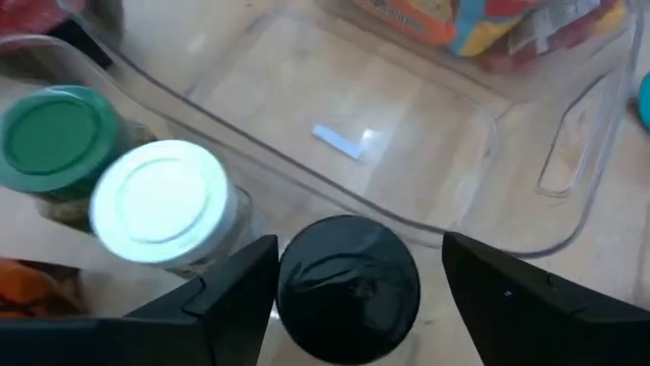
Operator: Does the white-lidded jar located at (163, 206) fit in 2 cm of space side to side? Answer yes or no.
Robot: no
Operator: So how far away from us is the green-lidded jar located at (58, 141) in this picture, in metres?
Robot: approximately 0.116 m
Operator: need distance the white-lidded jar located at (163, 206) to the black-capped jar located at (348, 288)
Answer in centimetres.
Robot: approximately 6.8 cm
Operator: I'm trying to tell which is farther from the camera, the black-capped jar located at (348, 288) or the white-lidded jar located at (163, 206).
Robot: the white-lidded jar
